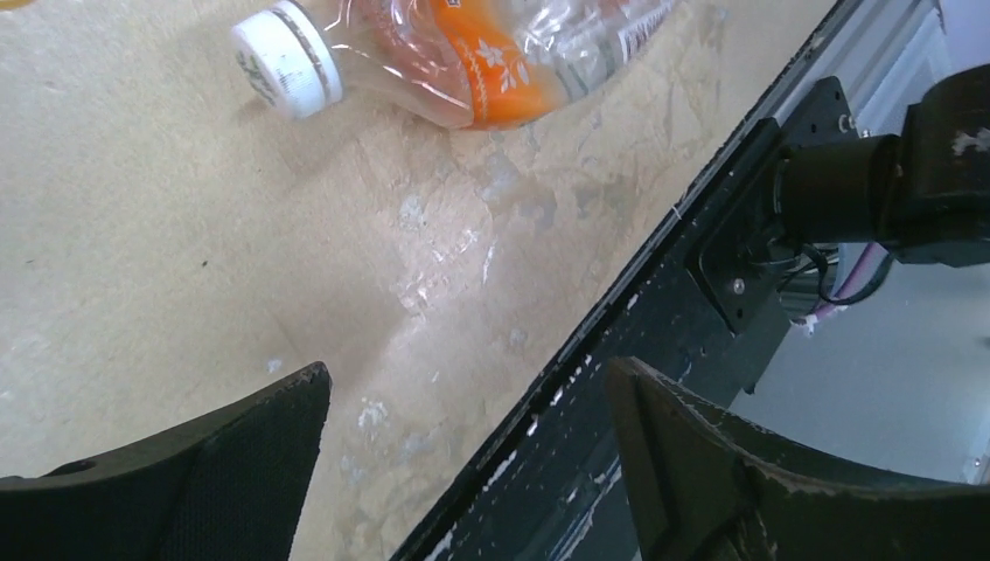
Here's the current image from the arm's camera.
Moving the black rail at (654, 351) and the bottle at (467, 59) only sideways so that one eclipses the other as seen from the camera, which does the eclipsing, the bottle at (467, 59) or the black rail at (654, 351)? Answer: The bottle
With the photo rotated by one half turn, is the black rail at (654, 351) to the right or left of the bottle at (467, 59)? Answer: Left
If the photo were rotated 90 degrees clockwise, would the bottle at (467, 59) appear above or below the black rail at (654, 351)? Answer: Above
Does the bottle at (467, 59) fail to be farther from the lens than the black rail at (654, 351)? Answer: Yes
